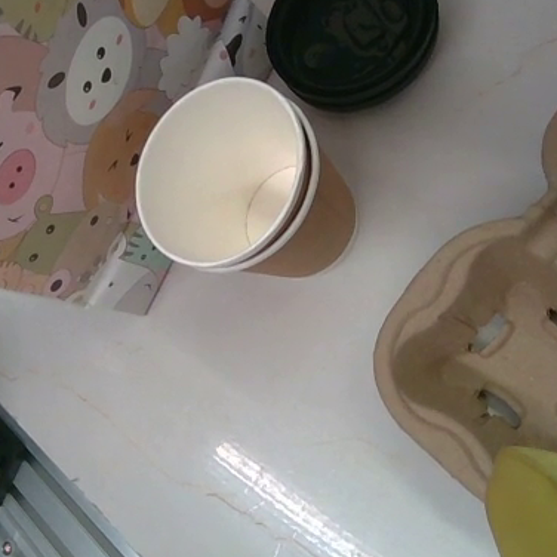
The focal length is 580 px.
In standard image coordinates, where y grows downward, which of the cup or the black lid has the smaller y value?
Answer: The black lid.
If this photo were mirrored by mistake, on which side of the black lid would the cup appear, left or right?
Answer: Right.
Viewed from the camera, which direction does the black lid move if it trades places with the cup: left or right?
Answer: Left.
